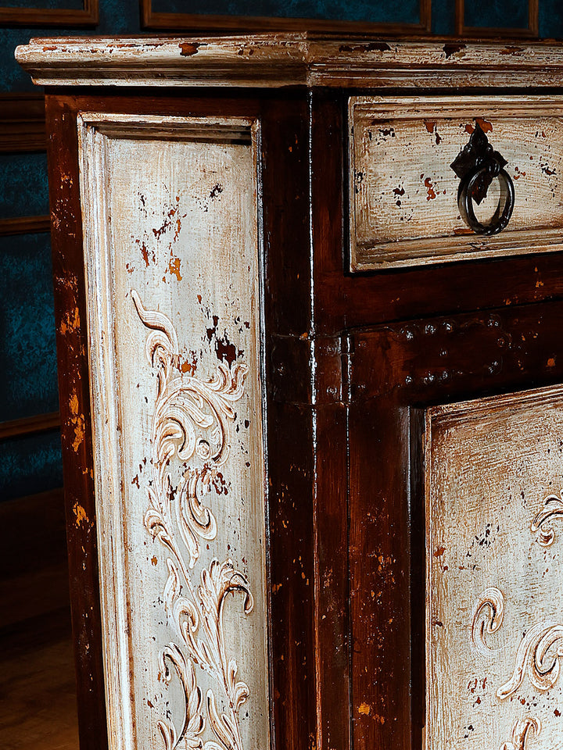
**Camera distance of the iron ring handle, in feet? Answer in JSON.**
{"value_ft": 4}

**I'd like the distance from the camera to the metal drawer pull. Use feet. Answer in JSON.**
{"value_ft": 4}

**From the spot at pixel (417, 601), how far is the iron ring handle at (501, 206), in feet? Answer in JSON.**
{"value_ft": 1}

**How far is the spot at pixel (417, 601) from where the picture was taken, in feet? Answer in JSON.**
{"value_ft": 4}

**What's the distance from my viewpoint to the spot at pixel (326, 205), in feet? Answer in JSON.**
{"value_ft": 4}

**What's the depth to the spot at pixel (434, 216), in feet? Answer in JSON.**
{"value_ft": 4}

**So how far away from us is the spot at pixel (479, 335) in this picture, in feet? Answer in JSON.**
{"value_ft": 4}

